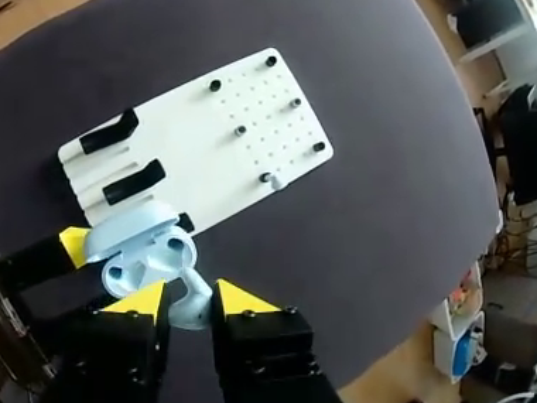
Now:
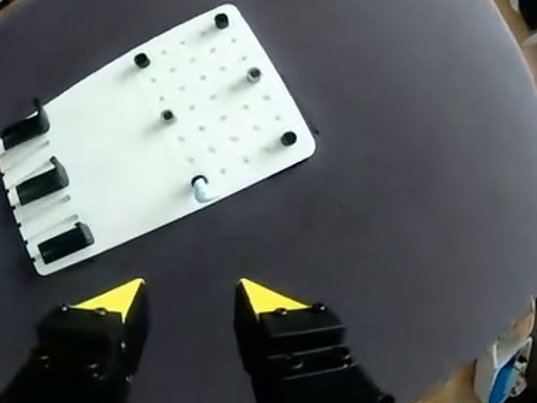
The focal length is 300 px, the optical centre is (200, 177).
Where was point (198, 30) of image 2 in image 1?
[253, 66]
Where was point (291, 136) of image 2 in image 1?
[321, 145]
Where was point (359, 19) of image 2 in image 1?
[354, 64]
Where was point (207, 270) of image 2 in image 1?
[269, 243]
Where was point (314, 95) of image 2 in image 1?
[329, 118]
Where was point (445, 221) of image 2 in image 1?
[412, 198]
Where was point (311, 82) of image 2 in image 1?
[327, 109]
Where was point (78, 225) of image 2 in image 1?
[184, 214]
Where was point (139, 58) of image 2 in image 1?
[213, 84]
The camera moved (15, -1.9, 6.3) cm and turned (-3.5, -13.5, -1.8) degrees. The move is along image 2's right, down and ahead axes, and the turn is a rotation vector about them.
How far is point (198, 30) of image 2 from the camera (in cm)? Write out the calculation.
Same point in image 1: (253, 66)
Lens distortion: too large to triangulate
Estimated depth ≈ 25.0 cm
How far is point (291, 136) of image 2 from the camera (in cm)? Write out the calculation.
Same point in image 1: (321, 145)
Lens distortion: too large to triangulate
Estimated depth ≈ 22.9 cm
